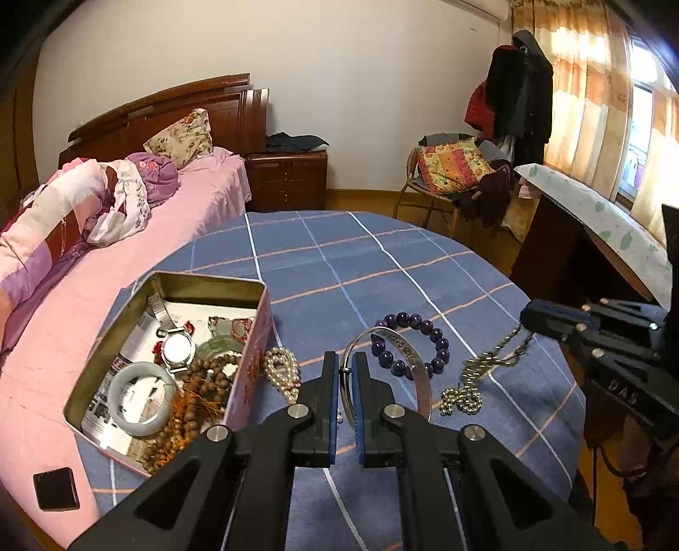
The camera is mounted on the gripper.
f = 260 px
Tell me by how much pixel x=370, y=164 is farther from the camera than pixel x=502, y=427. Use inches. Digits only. 70.8
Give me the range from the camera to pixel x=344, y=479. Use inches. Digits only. 6.1
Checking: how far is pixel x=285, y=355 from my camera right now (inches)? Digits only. 9.2
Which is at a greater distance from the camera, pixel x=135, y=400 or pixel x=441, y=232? pixel x=441, y=232
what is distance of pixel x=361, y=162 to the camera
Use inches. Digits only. 77.0
